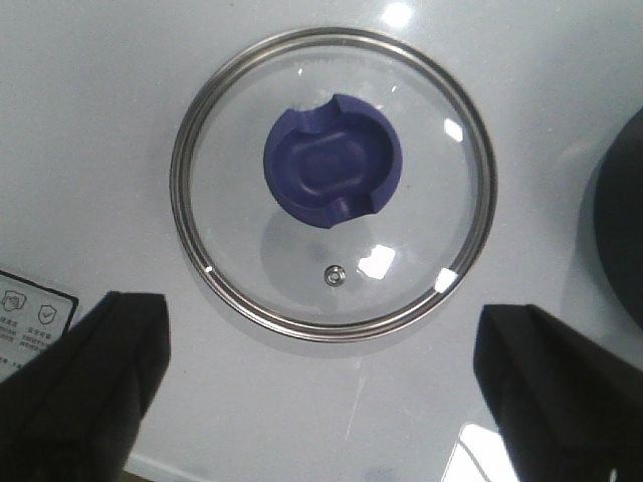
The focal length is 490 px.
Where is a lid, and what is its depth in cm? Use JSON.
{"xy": [323, 121], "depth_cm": 22.2}
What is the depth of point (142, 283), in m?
0.270
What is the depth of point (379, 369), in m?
0.261
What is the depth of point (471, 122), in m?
0.269
